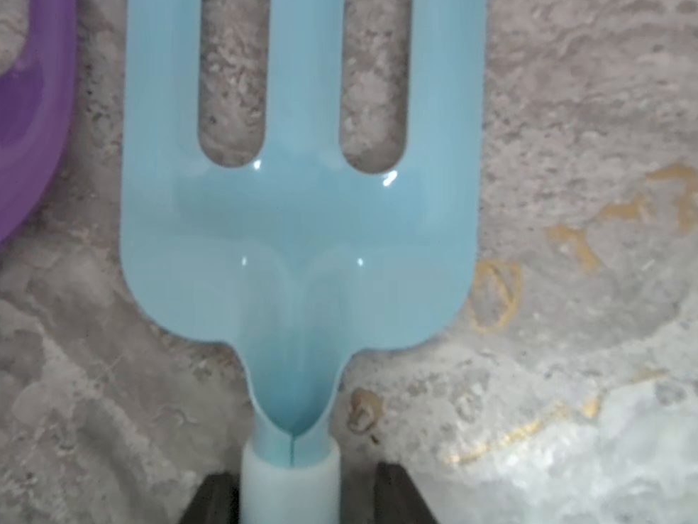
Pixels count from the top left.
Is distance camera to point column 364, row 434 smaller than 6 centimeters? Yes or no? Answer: no
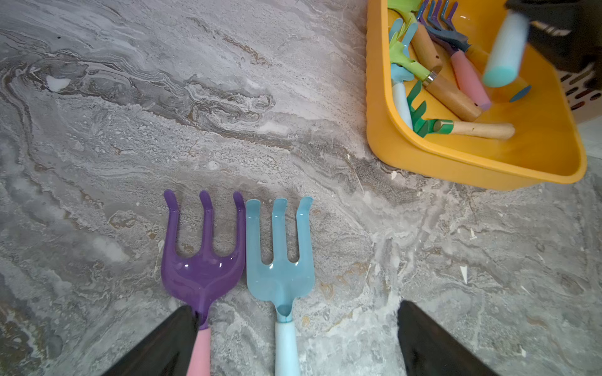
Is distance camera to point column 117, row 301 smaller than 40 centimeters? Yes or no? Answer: yes
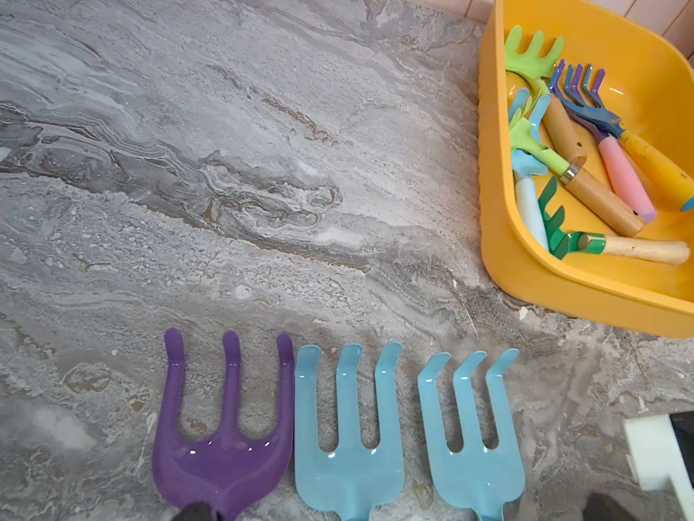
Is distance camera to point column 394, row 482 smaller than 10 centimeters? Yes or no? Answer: no
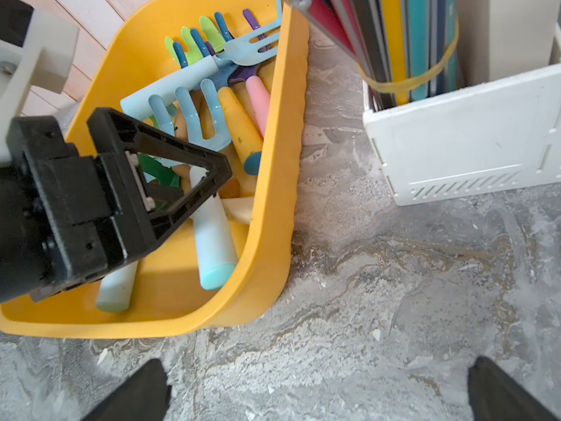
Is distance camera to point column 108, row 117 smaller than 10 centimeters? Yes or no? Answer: no
